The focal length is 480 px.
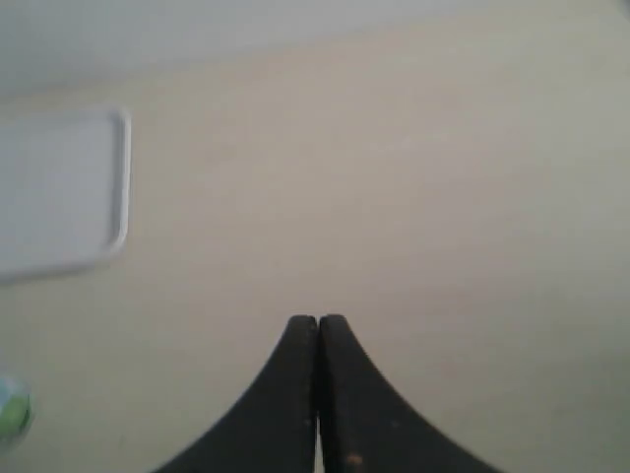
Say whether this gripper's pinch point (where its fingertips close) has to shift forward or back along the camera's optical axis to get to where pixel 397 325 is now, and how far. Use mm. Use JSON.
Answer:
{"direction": "forward", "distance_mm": 277}

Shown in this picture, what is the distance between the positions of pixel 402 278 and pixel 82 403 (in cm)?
28.1

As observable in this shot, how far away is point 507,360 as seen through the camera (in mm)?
377

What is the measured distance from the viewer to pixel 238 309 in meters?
0.417

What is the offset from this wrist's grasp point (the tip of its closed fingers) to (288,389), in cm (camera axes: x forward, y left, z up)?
(-3.7, 0.6, 0.4)

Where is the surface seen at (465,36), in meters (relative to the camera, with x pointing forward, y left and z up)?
(0.539, -0.167, 0.199)

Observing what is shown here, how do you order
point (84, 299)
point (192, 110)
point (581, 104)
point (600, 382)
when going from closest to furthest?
point (600, 382)
point (84, 299)
point (581, 104)
point (192, 110)

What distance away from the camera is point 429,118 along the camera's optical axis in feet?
1.610

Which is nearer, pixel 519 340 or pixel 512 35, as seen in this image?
pixel 519 340

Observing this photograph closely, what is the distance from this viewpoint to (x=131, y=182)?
0.489m

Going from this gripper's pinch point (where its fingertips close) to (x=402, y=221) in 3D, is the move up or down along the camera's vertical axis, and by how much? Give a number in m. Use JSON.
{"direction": "up", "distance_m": 0.030}

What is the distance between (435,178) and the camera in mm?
456

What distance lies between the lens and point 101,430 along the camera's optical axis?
0.386 metres

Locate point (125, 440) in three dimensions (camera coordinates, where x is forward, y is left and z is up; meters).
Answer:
(0.381, 0.146, -0.173)

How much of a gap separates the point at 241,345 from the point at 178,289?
79 mm

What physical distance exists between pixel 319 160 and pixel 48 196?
0.897 feet

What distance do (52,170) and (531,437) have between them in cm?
49.7

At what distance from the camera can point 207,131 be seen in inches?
20.18

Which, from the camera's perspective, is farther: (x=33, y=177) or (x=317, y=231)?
(x=33, y=177)

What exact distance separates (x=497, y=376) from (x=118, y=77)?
49.6cm

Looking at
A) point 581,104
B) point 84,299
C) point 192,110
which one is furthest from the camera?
point 192,110

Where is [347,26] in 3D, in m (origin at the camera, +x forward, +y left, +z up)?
(0.547, -0.039, 0.215)

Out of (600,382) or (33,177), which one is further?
(33,177)

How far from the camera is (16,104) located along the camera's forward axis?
56.0cm

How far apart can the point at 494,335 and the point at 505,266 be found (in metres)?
0.060

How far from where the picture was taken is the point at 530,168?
1.480 feet

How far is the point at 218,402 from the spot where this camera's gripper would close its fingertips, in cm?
29.8
